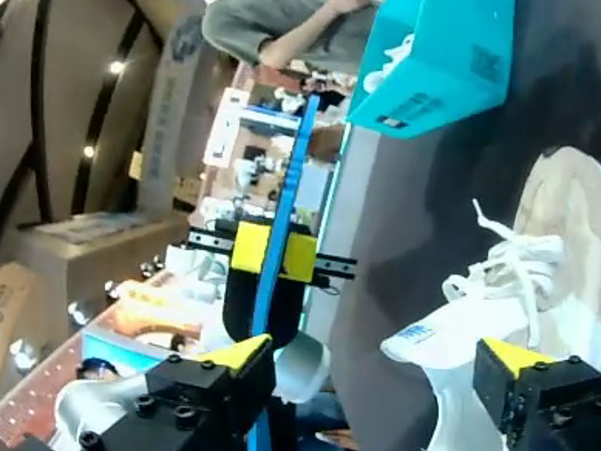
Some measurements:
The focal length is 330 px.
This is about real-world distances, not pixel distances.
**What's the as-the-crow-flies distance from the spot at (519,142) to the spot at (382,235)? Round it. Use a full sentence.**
The estimated distance from the spot at (382,235) to the spot at (519,142) is 0.43m.

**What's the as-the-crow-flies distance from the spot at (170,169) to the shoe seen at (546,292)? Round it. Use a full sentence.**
The estimated distance from the shoe seen at (546,292) to the spot at (170,169) is 7.30m.

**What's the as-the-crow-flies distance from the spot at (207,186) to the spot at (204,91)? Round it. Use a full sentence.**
The estimated distance from the spot at (204,91) to the spot at (207,186) is 2.21m.

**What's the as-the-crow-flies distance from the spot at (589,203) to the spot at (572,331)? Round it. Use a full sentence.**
The estimated distance from the spot at (572,331) to the spot at (589,203) is 0.08m.

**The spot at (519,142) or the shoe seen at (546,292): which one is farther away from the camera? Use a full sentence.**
Seen from the camera, of the spot at (519,142) and the shoe seen at (546,292) the further one is the spot at (519,142).

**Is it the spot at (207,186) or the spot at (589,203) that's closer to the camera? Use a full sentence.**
Of the spot at (207,186) and the spot at (589,203), the shallower in depth is the spot at (589,203).

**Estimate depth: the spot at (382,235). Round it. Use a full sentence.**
In this image, the depth of the spot at (382,235) is roughly 0.70m.

